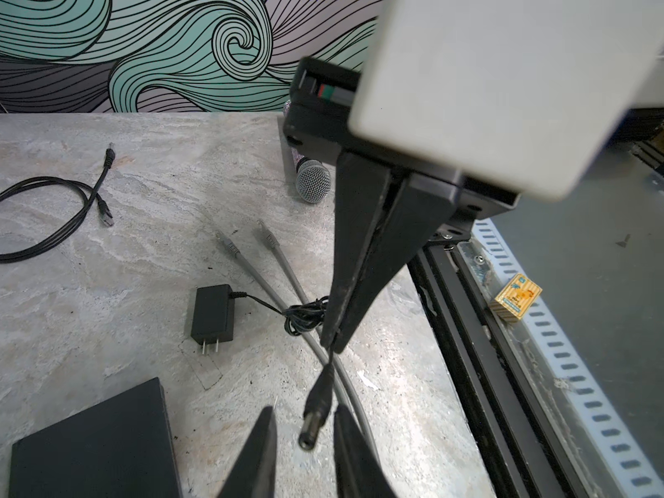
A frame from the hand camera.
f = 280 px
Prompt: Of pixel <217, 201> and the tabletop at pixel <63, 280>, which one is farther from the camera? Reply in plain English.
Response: Of the tabletop at pixel <63, 280> and pixel <217, 201>, the one with the larger depth is pixel <217, 201>.

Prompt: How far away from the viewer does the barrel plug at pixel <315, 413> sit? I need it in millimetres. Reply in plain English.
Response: The z-distance from the camera to the barrel plug at pixel <315, 413> is 86 millimetres.

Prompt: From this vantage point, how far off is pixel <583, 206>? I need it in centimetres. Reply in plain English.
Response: The distance between the lens and pixel <583, 206> is 47.8 centimetres.

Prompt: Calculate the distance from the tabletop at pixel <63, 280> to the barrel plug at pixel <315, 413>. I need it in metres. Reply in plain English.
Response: distance from the tabletop at pixel <63, 280> to the barrel plug at pixel <315, 413> is roughly 0.361 metres

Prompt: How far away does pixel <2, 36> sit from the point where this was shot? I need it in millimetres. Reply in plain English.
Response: Measured from the camera, pixel <2, 36> is 438 millimetres away.

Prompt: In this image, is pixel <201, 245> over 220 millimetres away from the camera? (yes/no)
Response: Yes.

